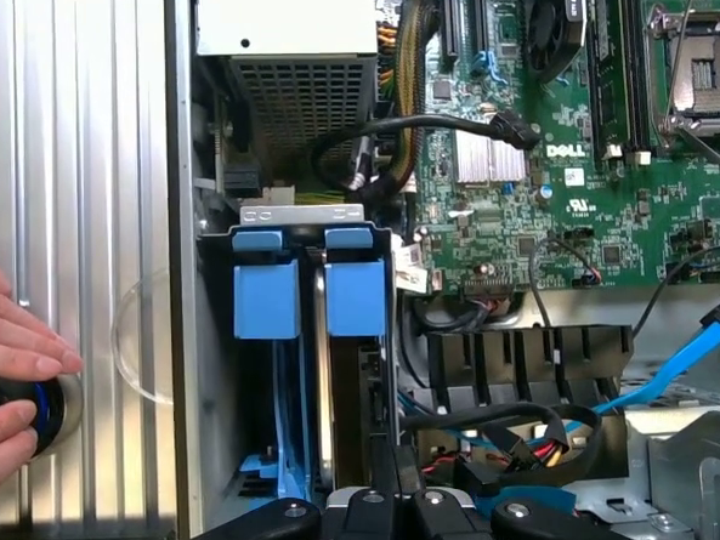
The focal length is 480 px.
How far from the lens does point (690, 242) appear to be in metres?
0.32

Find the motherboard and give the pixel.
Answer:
[540, 130]

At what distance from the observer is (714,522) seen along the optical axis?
18.9cm

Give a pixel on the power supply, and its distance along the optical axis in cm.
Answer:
(285,21), 16.7 cm

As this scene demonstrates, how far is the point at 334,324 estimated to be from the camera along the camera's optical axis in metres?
0.17

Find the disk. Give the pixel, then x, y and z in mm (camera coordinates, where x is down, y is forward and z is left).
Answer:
(355,302), at (12, 172, 2)

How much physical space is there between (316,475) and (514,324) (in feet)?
0.63

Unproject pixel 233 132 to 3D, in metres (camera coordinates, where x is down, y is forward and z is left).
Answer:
(-0.056, 0.197, 0.052)

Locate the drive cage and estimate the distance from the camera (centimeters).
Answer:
(299, 215), 17.2 centimeters

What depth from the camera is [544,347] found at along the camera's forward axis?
9.45 inches

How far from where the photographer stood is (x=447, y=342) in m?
0.23

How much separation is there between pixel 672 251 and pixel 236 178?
296 millimetres

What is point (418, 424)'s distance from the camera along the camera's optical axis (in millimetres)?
189

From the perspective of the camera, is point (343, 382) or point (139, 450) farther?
point (139, 450)

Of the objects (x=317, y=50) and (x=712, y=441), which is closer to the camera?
(x=317, y=50)

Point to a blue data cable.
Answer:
(687, 362)

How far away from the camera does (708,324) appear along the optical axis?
0.727 ft

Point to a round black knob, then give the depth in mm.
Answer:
(50, 414), 289 mm

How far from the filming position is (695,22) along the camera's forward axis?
33.3 cm

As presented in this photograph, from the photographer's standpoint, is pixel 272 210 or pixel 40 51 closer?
pixel 272 210

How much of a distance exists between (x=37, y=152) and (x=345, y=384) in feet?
0.96

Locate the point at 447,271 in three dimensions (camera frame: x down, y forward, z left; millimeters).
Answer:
(1, 313, -57)

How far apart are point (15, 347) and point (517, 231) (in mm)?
313
